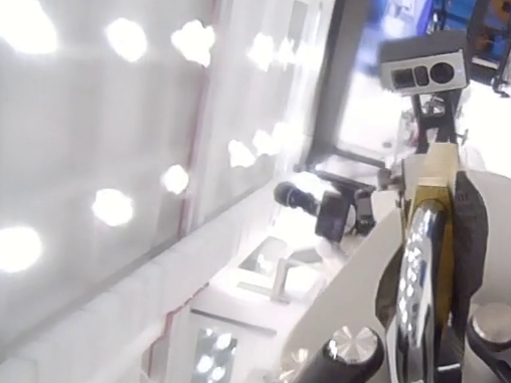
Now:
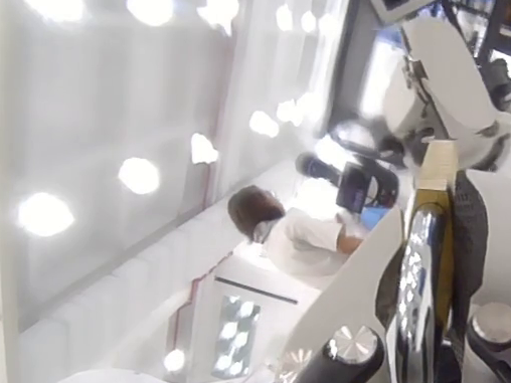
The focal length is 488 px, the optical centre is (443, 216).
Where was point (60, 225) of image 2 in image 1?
[30, 260]
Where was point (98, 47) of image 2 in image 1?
[70, 80]
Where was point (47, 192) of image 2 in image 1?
[17, 226]
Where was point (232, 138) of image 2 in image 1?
[208, 168]
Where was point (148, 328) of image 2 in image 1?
[121, 364]
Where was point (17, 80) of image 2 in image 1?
out of view
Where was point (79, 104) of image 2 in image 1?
[51, 136]
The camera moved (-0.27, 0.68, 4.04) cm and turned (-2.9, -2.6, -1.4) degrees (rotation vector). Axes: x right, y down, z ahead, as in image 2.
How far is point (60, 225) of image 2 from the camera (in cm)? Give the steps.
In image 1: (30, 260)
Lens distortion: too large to triangulate
Depth by eye: about 433.8 cm
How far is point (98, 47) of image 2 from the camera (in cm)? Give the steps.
In image 1: (70, 80)
Lens distortion: too large to triangulate
Depth by eye: about 414.1 cm
